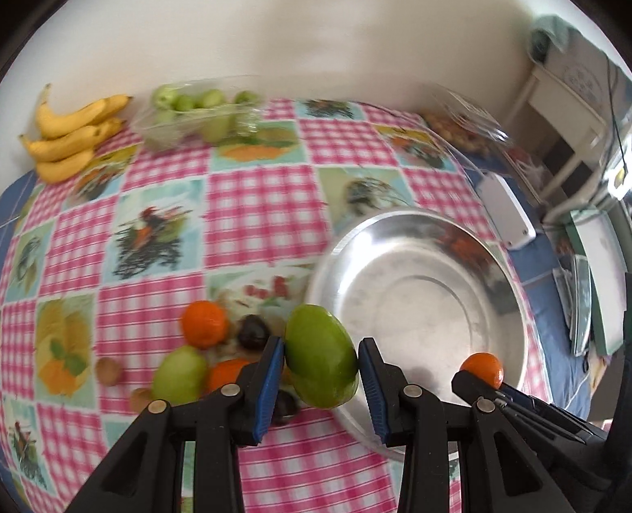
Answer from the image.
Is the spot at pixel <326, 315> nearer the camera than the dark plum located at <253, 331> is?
yes

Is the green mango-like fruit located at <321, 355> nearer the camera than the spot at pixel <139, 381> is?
yes

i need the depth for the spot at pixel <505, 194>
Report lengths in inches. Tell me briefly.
The distance from the camera to the spot at pixel <505, 194> is 11 inches.

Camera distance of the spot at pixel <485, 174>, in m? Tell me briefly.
The spot at pixel <485, 174> lies at roughly 0.37 metres from the camera.

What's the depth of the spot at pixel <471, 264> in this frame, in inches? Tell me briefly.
In this image, the depth of the spot at pixel <471, 264> is roughly 10 inches.

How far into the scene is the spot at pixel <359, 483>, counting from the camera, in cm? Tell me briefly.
The estimated depth of the spot at pixel <359, 483> from the camera is 14 centimetres.

